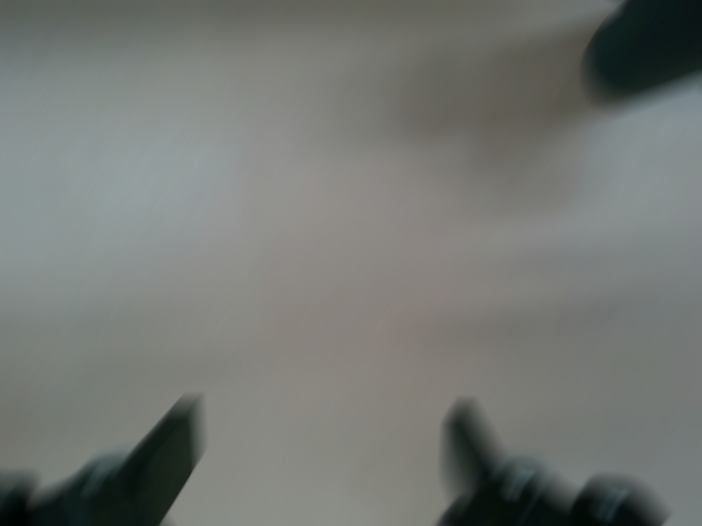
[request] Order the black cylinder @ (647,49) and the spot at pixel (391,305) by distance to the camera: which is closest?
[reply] the black cylinder @ (647,49)
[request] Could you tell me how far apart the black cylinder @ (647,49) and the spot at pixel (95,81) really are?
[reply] approx 56.2 cm
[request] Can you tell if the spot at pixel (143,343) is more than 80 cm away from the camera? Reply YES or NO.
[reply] NO
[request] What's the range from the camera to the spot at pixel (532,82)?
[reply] About 46.6 cm.
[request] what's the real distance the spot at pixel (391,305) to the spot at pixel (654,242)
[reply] Just about 31.5 cm.
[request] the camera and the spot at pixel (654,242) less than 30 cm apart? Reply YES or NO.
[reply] NO
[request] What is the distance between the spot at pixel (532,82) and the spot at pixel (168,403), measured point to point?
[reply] That's roughly 58.3 cm.
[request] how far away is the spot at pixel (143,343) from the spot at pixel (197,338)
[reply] Just about 7.1 cm.
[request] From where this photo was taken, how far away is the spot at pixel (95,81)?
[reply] Maybe 48.0 cm.
